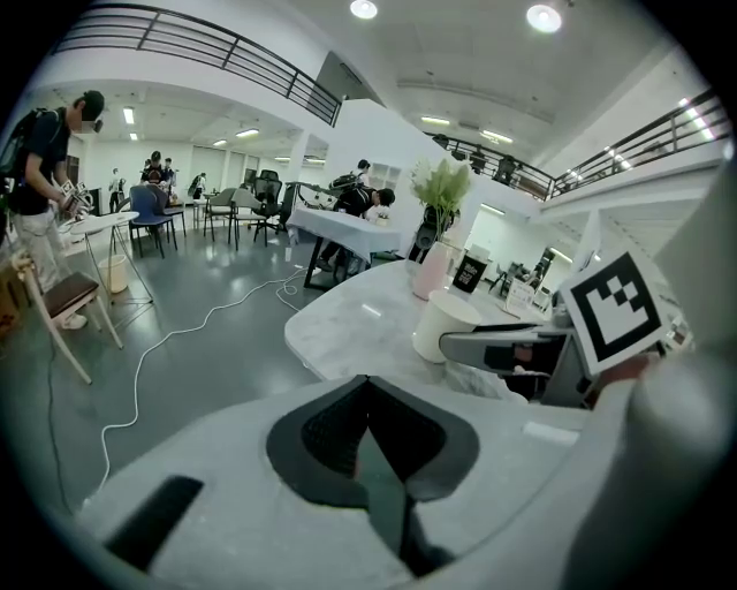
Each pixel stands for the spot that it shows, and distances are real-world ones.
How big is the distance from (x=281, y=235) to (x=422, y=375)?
11.375 ft

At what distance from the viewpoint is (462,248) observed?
3.096m

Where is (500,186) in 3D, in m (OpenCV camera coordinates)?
(3.422, -2.729, 3.479)

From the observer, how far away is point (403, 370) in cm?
18.8

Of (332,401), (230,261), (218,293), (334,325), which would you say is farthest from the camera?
(230,261)

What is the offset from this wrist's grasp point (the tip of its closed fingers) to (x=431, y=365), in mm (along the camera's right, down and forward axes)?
(72, 43, 95)

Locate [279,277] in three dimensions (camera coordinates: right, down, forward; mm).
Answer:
(-939, -144, 1708)

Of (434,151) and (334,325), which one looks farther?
(434,151)

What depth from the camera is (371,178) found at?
3.366 m

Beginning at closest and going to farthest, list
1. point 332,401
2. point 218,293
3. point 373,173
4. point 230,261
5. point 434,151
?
point 332,401
point 218,293
point 230,261
point 434,151
point 373,173

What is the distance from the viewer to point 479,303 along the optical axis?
0.492m

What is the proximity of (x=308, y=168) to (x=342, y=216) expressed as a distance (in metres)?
3.765

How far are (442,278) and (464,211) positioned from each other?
3.506 meters

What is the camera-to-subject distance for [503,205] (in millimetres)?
3621

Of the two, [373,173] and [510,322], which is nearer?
[510,322]

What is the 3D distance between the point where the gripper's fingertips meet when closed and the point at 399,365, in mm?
93

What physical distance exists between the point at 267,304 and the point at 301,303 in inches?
10.89

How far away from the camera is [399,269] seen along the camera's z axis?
54.6cm

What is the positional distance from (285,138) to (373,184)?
8.226ft

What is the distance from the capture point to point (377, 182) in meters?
3.359

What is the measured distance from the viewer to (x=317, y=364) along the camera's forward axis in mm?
162

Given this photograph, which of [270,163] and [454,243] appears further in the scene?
[270,163]

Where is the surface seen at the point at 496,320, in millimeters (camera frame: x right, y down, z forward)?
(350, 82, 410)

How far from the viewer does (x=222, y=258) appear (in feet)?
5.548

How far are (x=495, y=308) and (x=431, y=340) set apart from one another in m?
0.460

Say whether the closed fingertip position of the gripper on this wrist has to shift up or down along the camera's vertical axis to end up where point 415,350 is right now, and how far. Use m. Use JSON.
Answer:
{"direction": "down", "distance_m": 0.028}

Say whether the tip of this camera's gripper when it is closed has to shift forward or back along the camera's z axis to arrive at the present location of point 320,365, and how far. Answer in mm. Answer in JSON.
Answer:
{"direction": "forward", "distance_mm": 52}
